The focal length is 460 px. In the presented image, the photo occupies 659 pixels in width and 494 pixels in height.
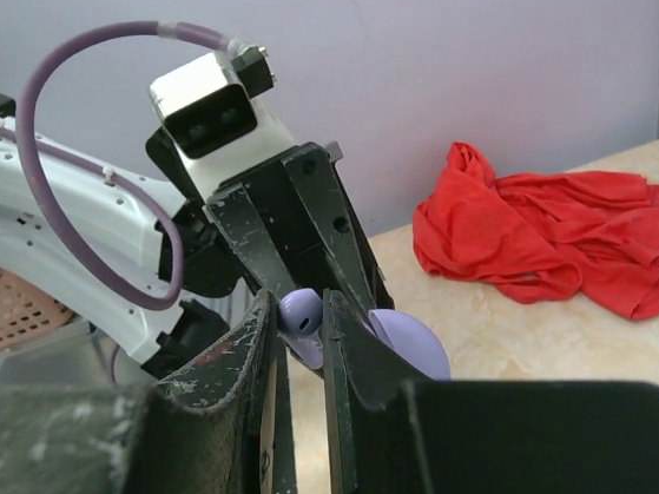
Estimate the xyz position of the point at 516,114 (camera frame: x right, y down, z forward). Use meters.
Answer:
(0.294, -0.208, 0.725)

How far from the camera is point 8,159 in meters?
0.349

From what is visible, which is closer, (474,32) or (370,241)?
(474,32)

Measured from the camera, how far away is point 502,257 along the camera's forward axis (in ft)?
1.926

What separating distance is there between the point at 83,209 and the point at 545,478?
39.0cm

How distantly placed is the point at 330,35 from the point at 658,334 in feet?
1.723

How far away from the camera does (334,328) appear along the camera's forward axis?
11.0 cm

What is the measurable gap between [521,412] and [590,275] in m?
0.582

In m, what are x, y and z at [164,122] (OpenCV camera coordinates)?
(-0.074, -0.056, 0.202)

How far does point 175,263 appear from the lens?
1.119 feet

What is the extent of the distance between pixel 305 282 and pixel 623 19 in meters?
0.703

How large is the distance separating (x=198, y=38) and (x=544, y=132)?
0.668 metres

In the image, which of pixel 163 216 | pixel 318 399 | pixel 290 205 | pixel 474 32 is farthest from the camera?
pixel 474 32

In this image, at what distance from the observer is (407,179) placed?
0.759 meters

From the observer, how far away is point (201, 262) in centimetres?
34.6

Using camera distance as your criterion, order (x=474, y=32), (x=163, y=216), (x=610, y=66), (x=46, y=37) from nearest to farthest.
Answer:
(x=163, y=216), (x=46, y=37), (x=474, y=32), (x=610, y=66)

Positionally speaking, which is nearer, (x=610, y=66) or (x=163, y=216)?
(x=163, y=216)

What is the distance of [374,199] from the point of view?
771 millimetres

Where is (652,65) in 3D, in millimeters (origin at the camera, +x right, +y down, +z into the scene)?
(501, -282, 715)

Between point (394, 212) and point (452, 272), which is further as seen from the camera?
point (394, 212)

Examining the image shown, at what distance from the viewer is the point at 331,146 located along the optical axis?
243 millimetres

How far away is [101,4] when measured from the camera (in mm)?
568

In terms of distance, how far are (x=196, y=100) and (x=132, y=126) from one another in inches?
20.66
